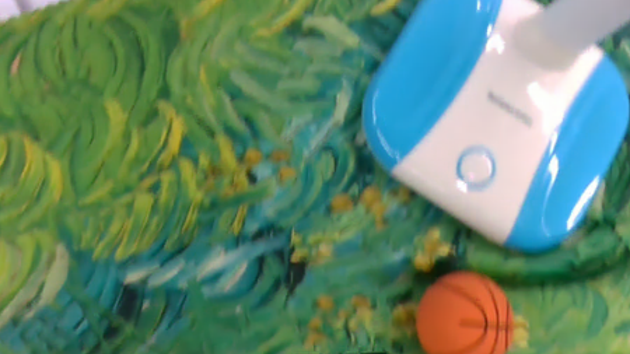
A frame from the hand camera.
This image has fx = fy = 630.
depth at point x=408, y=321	0.414 m
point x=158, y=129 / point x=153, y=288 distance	0.101 m
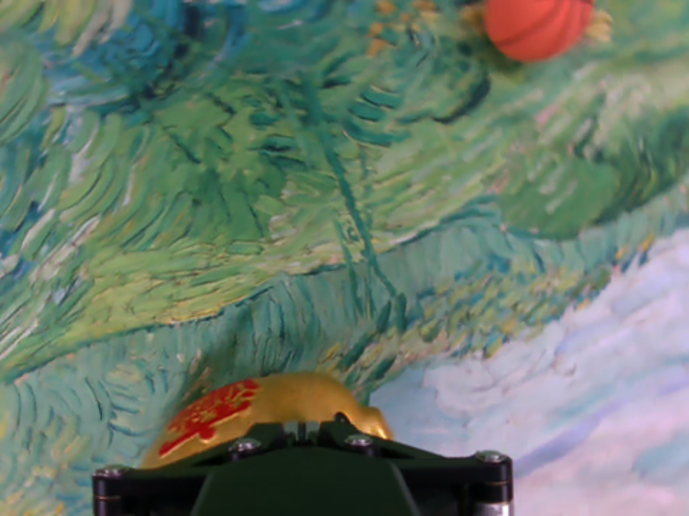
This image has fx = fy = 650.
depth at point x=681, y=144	0.439 m
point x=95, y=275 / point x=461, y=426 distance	0.272 m
